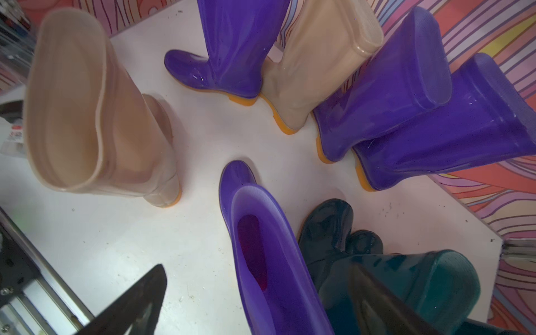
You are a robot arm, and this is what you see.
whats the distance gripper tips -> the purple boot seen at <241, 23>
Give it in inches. 13.6
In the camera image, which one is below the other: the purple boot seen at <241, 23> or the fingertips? the fingertips
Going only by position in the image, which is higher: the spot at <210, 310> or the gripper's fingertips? the gripper's fingertips
